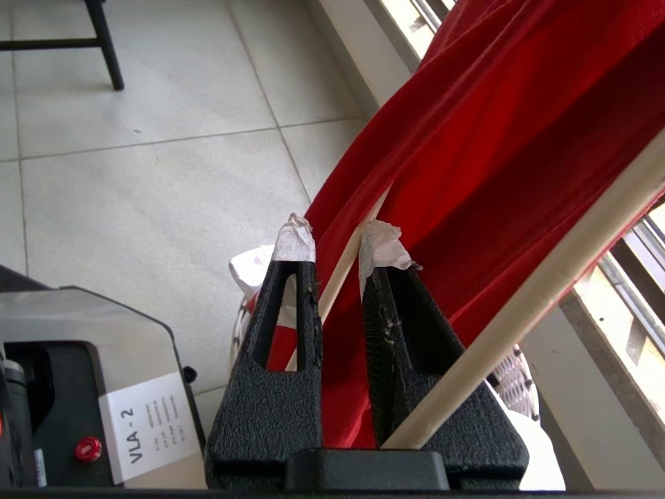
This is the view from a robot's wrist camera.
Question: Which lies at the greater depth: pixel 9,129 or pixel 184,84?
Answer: pixel 184,84

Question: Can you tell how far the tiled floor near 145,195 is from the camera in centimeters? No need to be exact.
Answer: 99

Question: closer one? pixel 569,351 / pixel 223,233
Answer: pixel 569,351

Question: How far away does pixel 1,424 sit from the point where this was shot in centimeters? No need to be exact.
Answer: 32

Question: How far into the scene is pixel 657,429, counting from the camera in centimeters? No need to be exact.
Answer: 66

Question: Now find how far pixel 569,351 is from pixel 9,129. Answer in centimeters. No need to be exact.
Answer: 128

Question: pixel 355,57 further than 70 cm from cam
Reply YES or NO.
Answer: YES

